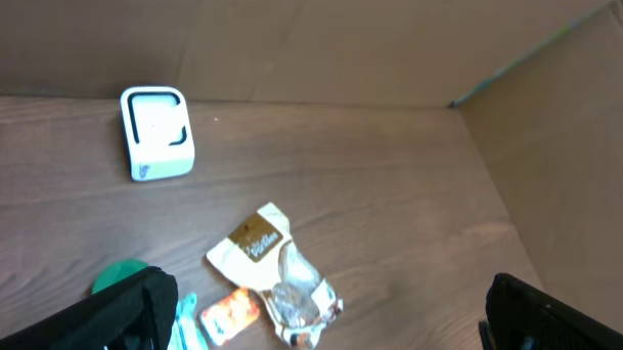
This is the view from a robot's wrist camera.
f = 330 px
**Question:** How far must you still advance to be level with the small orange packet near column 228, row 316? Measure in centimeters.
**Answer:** 26.3 cm

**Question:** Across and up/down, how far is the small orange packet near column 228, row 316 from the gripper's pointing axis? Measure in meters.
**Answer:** left by 0.144 m, down by 0.328 m

